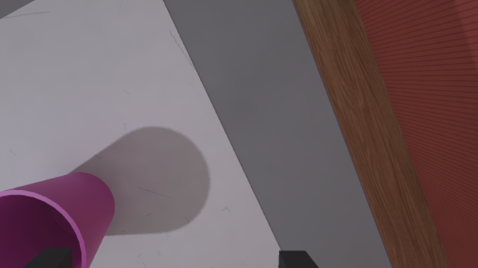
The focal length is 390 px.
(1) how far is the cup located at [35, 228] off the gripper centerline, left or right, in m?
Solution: left 0.129
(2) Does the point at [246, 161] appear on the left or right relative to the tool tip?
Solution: right
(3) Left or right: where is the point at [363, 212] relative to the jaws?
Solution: right
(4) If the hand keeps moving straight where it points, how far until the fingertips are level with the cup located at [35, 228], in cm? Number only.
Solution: 18.1
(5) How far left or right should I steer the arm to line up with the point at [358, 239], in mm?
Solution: right 136
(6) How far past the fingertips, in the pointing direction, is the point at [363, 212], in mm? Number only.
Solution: 191
